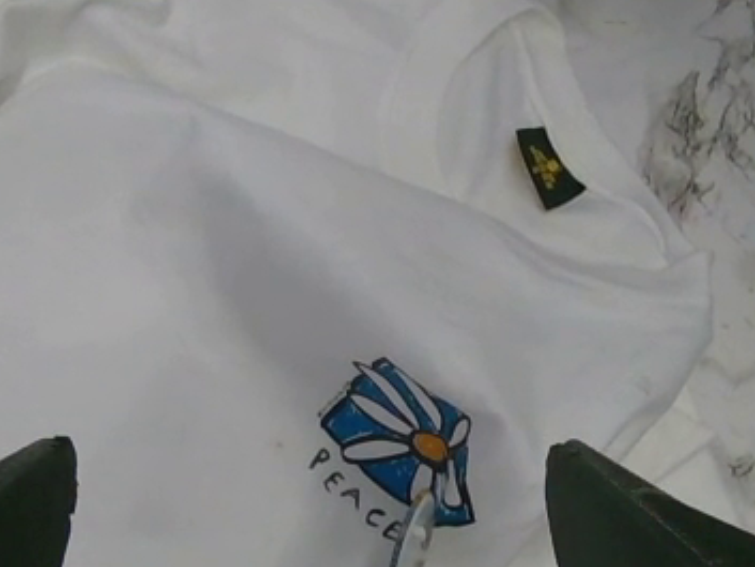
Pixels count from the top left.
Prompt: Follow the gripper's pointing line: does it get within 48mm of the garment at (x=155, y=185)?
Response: No.

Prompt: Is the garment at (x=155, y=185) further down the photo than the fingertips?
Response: No.

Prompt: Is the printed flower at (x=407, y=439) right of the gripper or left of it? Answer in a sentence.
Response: Measured against the claw, the printed flower at (x=407, y=439) lies right.

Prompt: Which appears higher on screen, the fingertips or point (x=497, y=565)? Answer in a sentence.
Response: In the photo, the fingertips appear higher than point (x=497, y=565).

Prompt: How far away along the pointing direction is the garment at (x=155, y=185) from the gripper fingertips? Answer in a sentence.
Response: For the fingertips to be even with the garment at (x=155, y=185), the arm must advance 19.7cm.

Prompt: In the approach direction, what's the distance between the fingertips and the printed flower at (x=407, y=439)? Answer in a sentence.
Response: Along the gripper's pointing direction, the printed flower at (x=407, y=439) lies ahead of the fingertips by 10.3cm.

